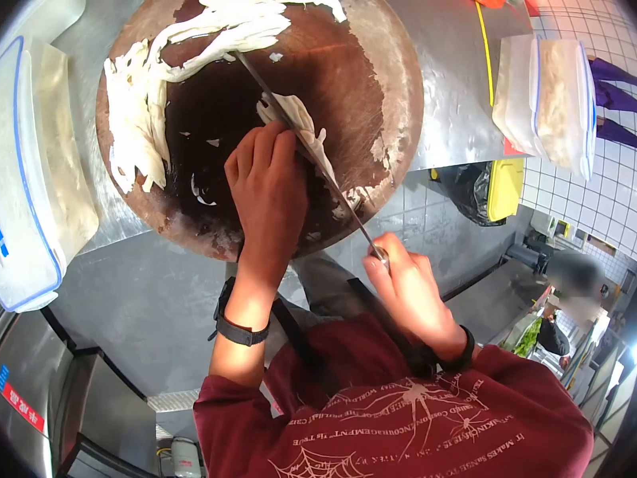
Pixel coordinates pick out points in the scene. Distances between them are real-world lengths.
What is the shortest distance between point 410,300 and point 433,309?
0.034 meters

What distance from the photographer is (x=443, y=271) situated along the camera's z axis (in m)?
1.787

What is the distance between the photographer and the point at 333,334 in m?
0.437

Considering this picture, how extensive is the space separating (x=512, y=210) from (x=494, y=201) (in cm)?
24.5

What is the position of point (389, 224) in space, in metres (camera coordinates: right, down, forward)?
(0.430, -0.090, 1.453)

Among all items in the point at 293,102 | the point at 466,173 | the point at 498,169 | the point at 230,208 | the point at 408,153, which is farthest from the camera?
the point at 466,173

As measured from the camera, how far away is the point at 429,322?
251 millimetres

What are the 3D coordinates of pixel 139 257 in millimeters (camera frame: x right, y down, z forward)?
(-996, 109, 1097)

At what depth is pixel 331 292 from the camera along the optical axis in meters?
0.585

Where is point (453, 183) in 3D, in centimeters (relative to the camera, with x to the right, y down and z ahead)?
(70.2, -28.5, 111.1)

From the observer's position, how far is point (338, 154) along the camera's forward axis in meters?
0.302

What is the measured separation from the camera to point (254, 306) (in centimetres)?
26.6

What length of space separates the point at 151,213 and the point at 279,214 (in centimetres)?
16.1

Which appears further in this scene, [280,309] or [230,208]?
[280,309]

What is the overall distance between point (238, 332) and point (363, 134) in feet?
0.969

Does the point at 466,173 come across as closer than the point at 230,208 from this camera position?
No

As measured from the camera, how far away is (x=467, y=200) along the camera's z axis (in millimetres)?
1079

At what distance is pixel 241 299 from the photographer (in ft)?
0.878

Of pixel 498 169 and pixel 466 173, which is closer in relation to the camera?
pixel 498 169

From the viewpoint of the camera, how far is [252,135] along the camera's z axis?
0.225 m

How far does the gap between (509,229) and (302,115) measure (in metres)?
2.726

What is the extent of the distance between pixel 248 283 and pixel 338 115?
0.230 metres

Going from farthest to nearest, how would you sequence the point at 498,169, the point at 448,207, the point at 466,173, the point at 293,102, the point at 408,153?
the point at 448,207 → the point at 466,173 → the point at 498,169 → the point at 408,153 → the point at 293,102
